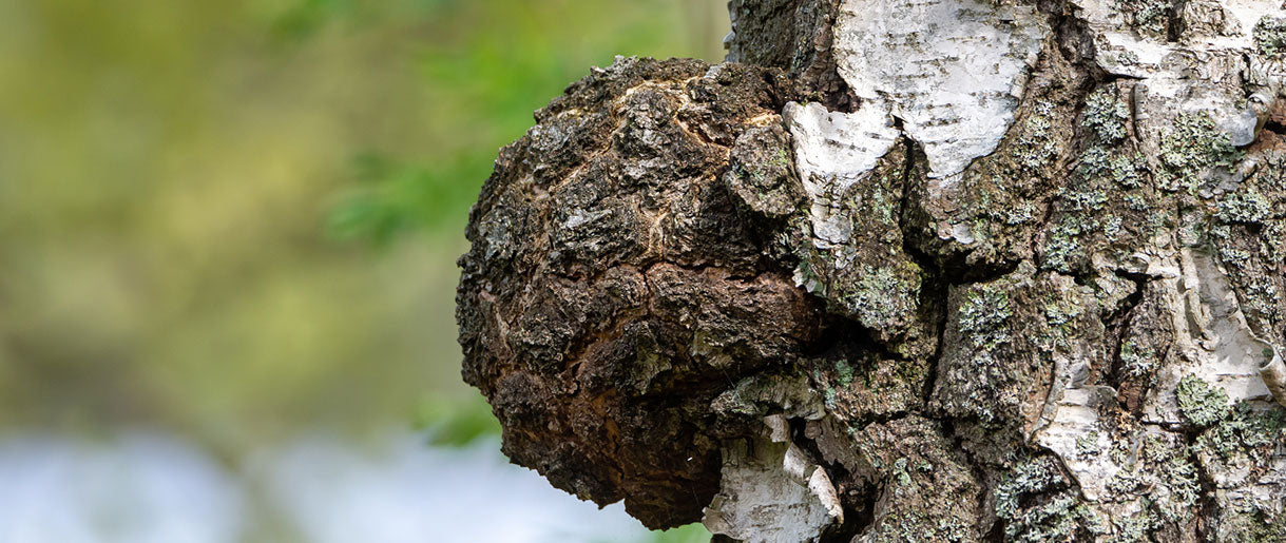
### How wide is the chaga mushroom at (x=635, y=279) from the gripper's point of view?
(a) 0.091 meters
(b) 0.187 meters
(b)

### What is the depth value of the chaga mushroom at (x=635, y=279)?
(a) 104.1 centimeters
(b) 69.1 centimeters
(b)

